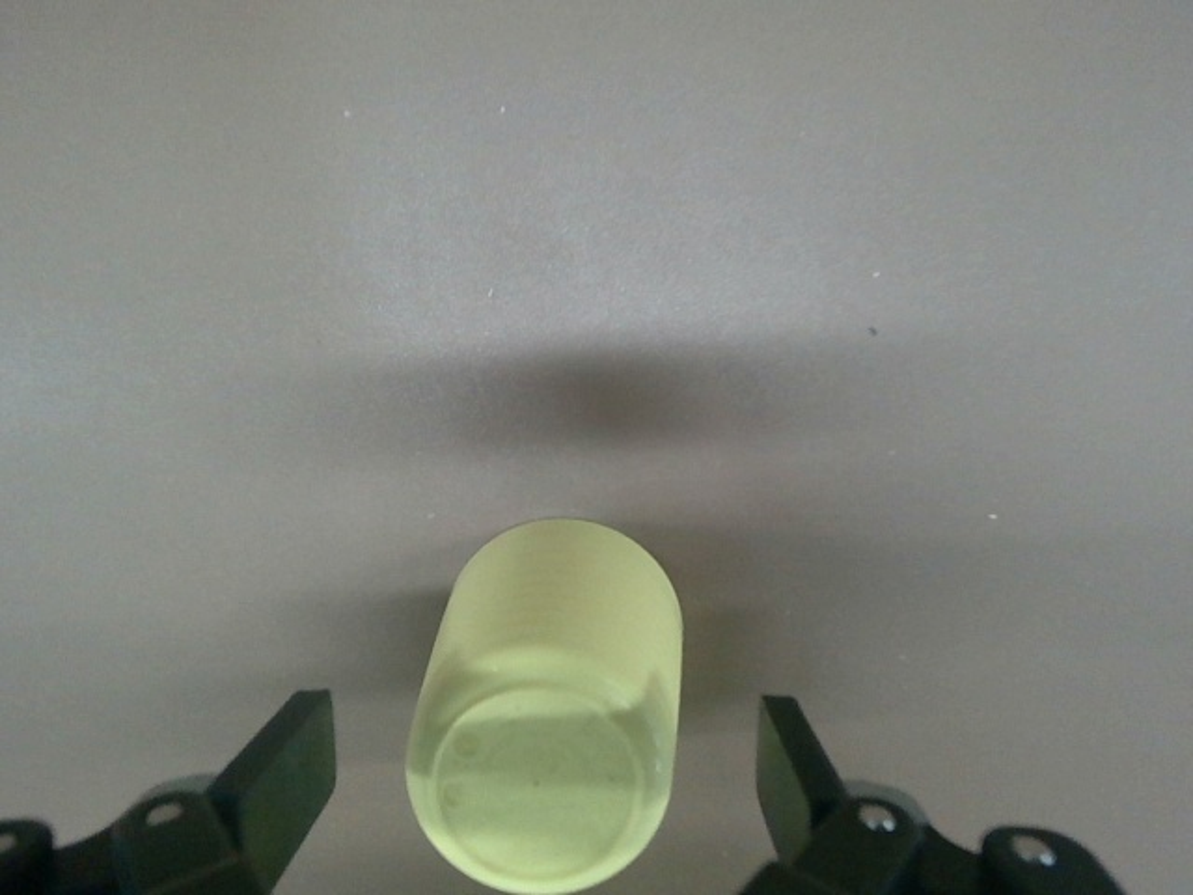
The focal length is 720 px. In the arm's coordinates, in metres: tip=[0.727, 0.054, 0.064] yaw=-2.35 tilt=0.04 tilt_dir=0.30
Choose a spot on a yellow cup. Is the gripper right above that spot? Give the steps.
Yellow cup: pixel (541, 754)
Where the gripper would land: (553, 713)
Gap right in the image ≈ -0.001 m
Gap up in the image ≈ -0.001 m
Image right, in the arm's axes = (cos(yaw), sin(yaw)) = (cos(-2.35), sin(-2.35)) = (-0.703, -0.711)
Image up, in the arm's axes = (-sin(yaw), cos(yaw)) = (0.711, -0.703)
Move = gap right * image right + gap up * image up = -0.001 * (-0.703, -0.711) + (-0.001) * (0.711, -0.703) = (0.000, 0.001) m
Target = tip + move = (0.727, 0.054) + (0.000, 0.001) = (0.727, 0.055) m
Length of the move = sqrt(0.000^2 + 0.001^2) = 0.001 m
Lined up (within 0.02 m)? 0.001 < 0.02, so yes
